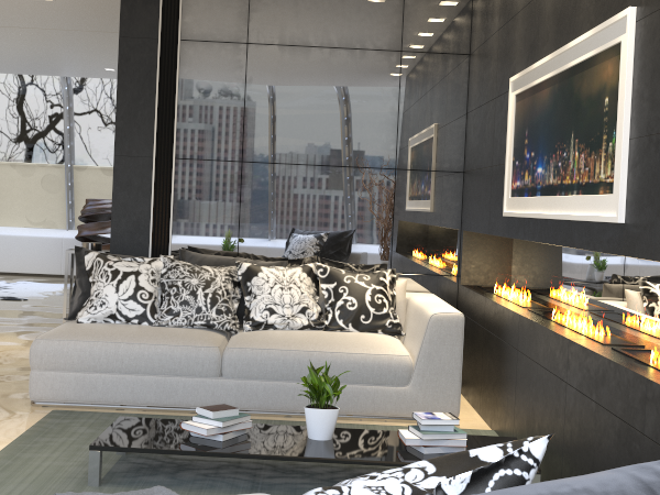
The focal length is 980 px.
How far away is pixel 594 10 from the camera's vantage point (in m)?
4.14

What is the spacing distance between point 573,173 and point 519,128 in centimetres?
117

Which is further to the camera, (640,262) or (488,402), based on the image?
(488,402)

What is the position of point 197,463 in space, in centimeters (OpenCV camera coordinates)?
(-64, 105, 476)

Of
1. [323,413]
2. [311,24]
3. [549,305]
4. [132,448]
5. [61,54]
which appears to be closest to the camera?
[132,448]

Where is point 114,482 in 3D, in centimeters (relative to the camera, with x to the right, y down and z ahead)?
(-96, 105, 438)

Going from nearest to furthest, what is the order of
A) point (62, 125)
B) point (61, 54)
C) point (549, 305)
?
point (549, 305), point (61, 54), point (62, 125)

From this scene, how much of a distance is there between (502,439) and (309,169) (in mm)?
3037

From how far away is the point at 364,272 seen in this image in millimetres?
6884

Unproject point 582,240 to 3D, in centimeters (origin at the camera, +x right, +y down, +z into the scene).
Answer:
(108, -3, 418)

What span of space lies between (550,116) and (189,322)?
2.78m

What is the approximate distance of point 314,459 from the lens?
14.1 feet

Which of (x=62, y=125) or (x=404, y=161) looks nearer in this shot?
(x=404, y=161)

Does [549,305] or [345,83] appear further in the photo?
[345,83]

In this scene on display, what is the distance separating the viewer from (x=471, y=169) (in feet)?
22.9

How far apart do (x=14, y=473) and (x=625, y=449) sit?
2669mm

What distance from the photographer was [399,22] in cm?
722

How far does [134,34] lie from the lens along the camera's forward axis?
23.5ft

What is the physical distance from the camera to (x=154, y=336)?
6.00m

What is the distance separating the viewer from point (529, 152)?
5.18 meters

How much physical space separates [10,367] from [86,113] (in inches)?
325

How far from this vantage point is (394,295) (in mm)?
6848

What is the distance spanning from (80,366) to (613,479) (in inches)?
194
